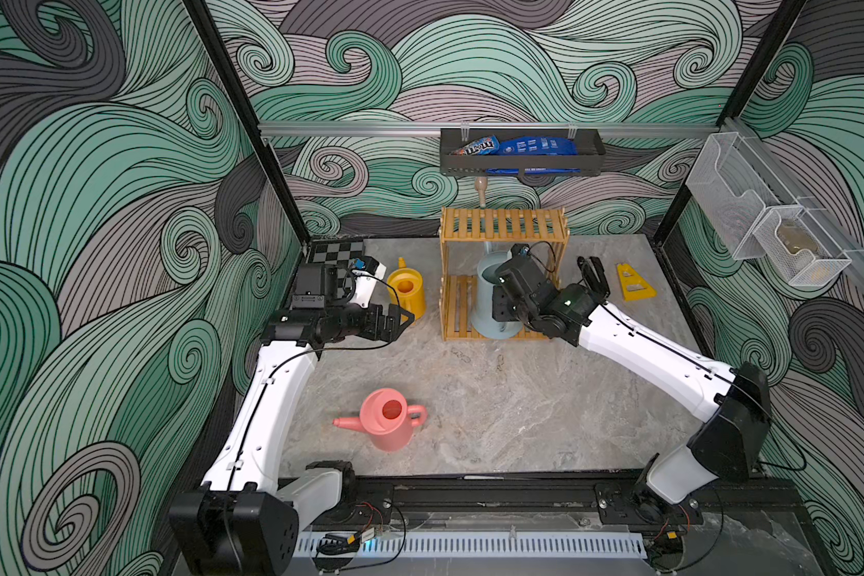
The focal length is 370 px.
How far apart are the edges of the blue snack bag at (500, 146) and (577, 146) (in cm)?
19.9
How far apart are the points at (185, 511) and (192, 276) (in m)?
0.536
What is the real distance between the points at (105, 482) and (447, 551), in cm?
57.5
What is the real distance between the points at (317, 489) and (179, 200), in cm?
60.0
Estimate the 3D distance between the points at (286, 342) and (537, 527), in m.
0.596
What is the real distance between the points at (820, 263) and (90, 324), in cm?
119.5
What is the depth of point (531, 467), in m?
0.794
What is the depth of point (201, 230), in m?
0.801
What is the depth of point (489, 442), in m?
0.826
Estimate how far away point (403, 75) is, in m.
0.890
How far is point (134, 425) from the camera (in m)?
0.634
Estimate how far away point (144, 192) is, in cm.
65.3
